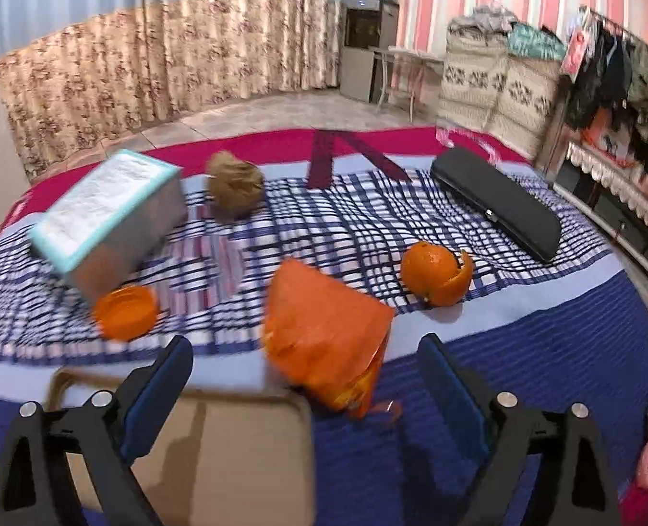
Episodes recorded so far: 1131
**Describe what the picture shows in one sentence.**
A two-jawed gripper reaches over a bed with a checked and navy cover, on which lie a partly peeled orange fruit, a crumpled orange packet, a black case, a teal-edged box, a round orange object, a brown crumpled ball and a beige tray, with curtains, a small table and hanging clothes in the room behind.

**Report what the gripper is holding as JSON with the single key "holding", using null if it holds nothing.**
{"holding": null}

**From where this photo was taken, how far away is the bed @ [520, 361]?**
Roughly 15.4 centimetres.

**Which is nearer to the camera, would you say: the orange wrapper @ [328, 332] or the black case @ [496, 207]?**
The orange wrapper.

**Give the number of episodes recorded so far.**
1131 episodes

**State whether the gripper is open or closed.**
The gripper is open.

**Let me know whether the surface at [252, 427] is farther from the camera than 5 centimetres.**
Yes.

